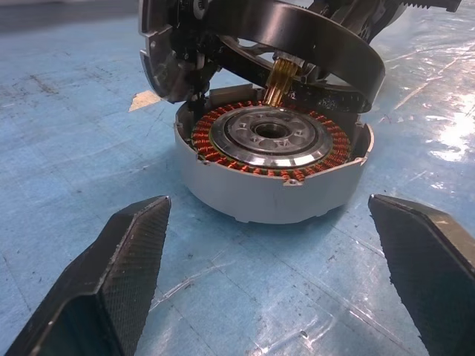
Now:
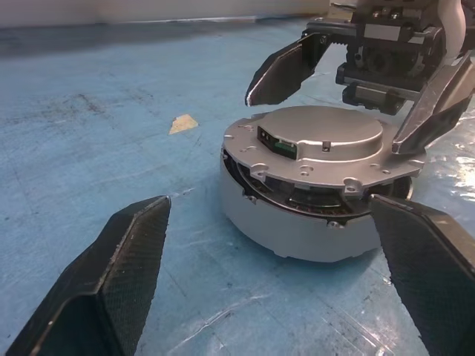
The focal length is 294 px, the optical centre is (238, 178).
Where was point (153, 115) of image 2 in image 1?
[111, 93]
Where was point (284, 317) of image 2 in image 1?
[247, 283]
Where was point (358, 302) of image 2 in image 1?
[323, 263]
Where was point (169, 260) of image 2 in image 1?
hidden
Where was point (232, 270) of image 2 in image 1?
[193, 241]
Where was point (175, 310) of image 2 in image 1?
hidden
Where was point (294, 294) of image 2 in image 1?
[257, 259]
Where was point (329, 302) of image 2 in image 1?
[293, 265]
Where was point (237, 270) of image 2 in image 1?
[198, 241]
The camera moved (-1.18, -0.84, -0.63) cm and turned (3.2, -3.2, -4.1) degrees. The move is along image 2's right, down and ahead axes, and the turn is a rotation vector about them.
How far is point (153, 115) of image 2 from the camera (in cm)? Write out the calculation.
Same point in image 1: (111, 93)
Lens distortion: small
Without the rotation = (111, 93) rotated by (-3.2, 3.2, 4.1) degrees = (137, 104)
Disparity in x = 137 - 153 = -16 px
Pixels from centre = 137 - 238 = -101 px
Depth = (focal length * move right - pixels from centre * move ahead) / disparity = (294 * (-1.18) - (-101) * (-0.63)) / (-16) = (-346.92 - 63.63) / (-16) = -410.55 / (-16) = 25.7 cm
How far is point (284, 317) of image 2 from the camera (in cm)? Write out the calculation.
Same point in image 1: (247, 283)
Lens distortion: small
Without the rotation = (247, 283) rotated by (-3.2, 3.2, 4.1) degrees = (256, 303)
Disparity in x = 256 - 284 = -28 px
Pixels from centre = 256 - 238 = 18 px
Depth = (focal length * move right - pixels from centre * move ahead) / disparity = (294 * (-1.18) - 18 * (-0.63)) / (-28) = (-346.92 - (-11.34)) / (-28) = -335.58 / (-28) = 12.0 cm
